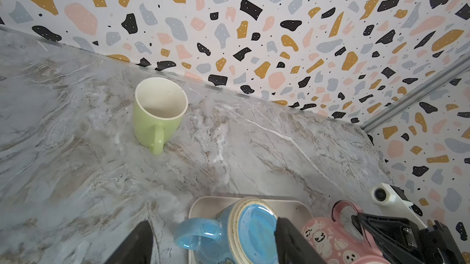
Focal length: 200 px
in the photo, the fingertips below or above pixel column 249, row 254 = Above
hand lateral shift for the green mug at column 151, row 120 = Left 0.091 meters
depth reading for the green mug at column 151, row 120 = 0.289 meters
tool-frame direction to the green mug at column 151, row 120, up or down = Down
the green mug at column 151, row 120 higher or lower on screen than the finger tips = Higher
